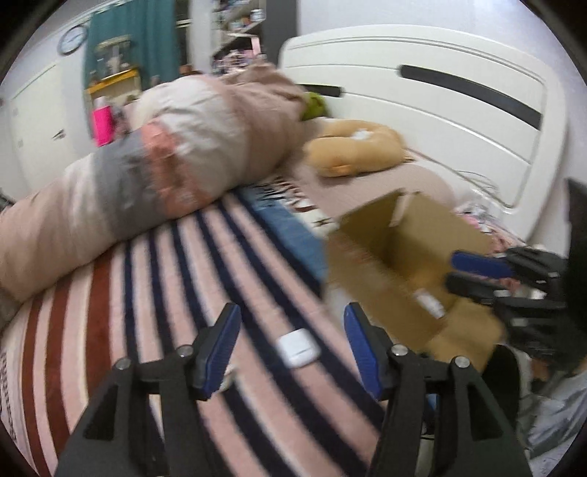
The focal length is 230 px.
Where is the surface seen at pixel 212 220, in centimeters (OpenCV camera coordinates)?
(-20.2, -7.0, 54.1)

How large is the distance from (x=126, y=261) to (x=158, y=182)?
0.204 metres

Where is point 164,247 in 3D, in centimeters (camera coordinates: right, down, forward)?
(-30.0, -0.1, 46.8)

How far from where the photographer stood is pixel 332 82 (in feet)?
2.701

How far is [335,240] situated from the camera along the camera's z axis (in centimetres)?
20.9

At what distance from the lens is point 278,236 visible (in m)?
0.487

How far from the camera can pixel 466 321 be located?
189 mm

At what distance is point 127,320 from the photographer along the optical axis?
1.037ft

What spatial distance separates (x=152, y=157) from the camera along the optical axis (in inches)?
16.61

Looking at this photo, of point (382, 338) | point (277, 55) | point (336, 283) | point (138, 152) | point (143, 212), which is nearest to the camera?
point (382, 338)

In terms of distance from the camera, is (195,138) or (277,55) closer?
(195,138)

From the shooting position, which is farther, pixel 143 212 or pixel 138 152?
pixel 143 212

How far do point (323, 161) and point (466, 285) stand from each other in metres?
0.437

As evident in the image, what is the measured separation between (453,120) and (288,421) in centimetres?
82.8

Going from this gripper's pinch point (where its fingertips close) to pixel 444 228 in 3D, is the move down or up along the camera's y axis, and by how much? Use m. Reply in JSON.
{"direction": "up", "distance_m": 0.062}

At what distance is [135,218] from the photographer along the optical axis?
17.55 inches

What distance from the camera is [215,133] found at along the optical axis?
1.453 ft

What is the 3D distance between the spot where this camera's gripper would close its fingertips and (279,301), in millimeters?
238

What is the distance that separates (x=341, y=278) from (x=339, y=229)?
5.3cm

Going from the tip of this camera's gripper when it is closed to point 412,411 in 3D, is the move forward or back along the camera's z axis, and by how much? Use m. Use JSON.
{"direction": "back", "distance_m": 0.085}

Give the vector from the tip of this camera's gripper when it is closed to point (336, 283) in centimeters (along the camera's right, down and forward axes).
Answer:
(5.0, 0.5, 12.1)

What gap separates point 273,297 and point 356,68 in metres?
0.937

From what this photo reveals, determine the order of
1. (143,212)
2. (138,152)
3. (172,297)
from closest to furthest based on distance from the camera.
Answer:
(172,297) < (138,152) < (143,212)

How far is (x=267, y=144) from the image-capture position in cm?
55.9

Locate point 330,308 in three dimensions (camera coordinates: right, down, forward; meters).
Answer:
(0.053, 0.083, 0.301)

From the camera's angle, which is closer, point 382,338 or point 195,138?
point 382,338
